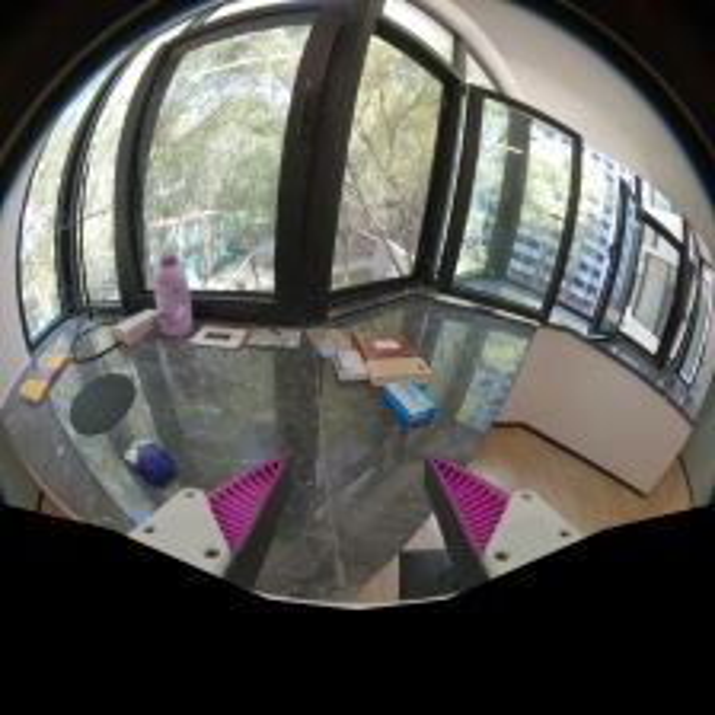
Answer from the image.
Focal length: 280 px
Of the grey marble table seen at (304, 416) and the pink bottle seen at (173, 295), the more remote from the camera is the pink bottle.
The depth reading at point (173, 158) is 0.552 m.
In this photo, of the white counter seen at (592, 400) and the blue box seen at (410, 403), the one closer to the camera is the blue box.
